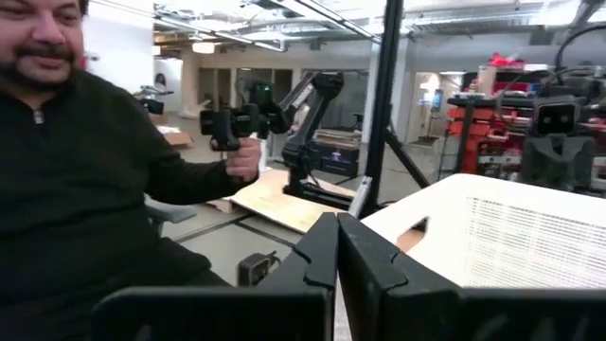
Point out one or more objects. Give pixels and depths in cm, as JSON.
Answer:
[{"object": "person", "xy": [86, 190], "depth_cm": 51.2}]

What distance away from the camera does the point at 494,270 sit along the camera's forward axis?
35.1 centimetres

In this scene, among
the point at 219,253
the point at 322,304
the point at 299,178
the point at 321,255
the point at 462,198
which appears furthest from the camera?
the point at 219,253

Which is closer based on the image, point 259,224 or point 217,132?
point 217,132

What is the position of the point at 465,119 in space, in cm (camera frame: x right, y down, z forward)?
(120.3, -39.1, 227.9)

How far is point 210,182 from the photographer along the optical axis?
644 mm

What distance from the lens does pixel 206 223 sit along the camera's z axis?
100.80 inches

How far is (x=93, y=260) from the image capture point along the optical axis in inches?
20.20

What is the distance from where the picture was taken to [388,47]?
70.2 cm

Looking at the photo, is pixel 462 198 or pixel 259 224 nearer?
pixel 462 198

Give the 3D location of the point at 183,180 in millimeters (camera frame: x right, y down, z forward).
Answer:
(-263, 18, 665)

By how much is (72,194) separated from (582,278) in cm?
69.0

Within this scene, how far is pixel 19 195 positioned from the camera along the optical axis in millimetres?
449

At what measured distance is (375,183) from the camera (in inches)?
30.72

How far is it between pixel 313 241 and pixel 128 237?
0.598 m

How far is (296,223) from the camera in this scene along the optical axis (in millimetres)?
2390

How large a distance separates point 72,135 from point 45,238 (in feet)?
0.544

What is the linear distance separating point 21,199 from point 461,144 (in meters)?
2.491
